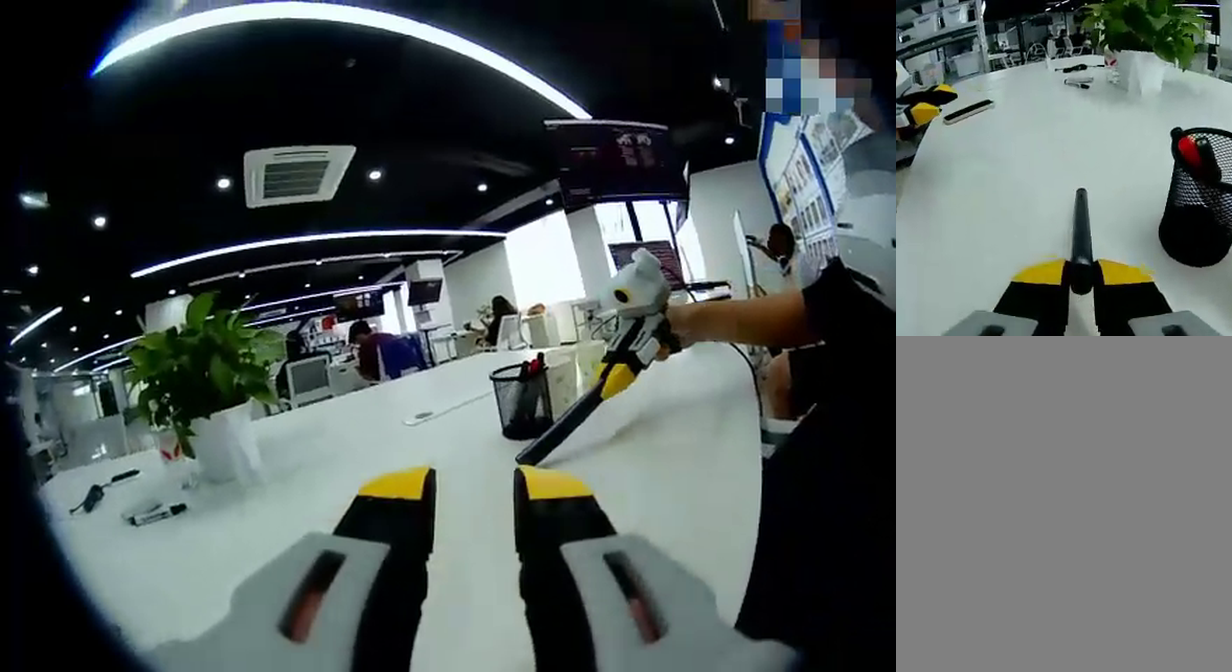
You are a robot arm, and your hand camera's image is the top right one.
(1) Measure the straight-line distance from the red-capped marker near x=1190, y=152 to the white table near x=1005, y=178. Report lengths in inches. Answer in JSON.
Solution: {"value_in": 10}
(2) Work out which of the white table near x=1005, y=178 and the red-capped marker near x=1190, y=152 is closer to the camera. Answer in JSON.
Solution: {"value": "red-capped marker"}
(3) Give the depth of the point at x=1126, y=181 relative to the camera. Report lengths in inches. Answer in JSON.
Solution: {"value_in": 11}
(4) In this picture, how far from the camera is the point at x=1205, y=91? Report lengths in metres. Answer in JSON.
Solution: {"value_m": 0.61}
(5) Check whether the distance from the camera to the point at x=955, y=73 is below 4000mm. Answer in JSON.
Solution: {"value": true}
